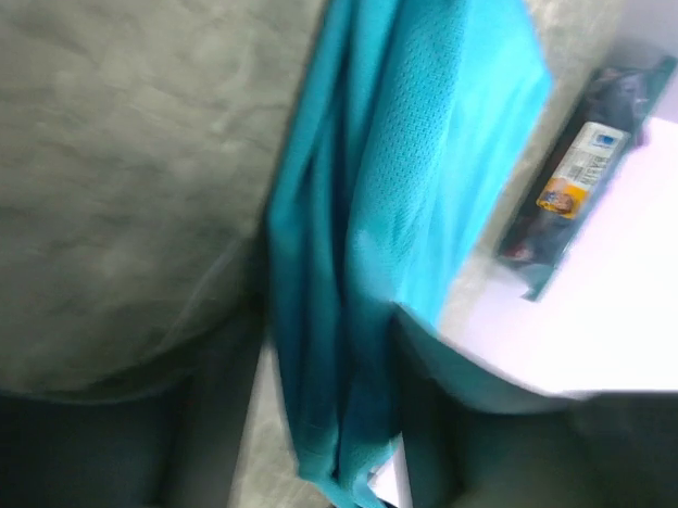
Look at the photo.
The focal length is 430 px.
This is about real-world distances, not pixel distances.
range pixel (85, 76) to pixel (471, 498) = 93 mm.
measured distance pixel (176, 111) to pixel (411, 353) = 78 mm.
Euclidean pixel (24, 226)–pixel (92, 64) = 31 mm.
